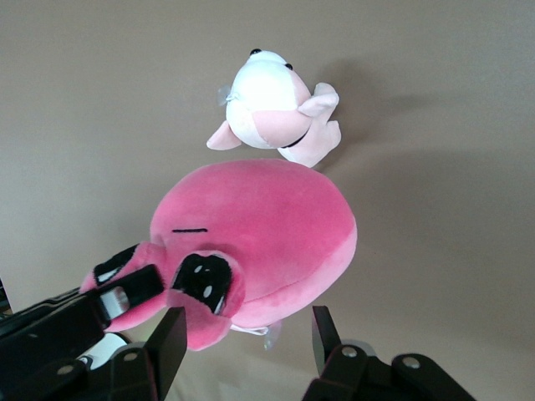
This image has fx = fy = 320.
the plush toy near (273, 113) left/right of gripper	right
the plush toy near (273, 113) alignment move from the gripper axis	right: 0.02 m, up: 0.13 m
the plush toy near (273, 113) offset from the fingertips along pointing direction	0.21 m
